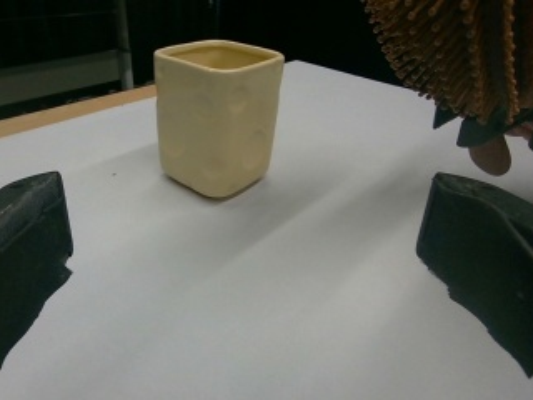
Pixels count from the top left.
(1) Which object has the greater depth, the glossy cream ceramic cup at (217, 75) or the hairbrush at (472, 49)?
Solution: Probably the glossy cream ceramic cup.
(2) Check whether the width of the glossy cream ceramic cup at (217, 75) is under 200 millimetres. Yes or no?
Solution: Yes.
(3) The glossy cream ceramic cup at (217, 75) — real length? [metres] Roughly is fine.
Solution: Approximately 0.14 metres.
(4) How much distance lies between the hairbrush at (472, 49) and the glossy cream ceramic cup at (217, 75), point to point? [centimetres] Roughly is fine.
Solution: They're about 14 centimetres apart.
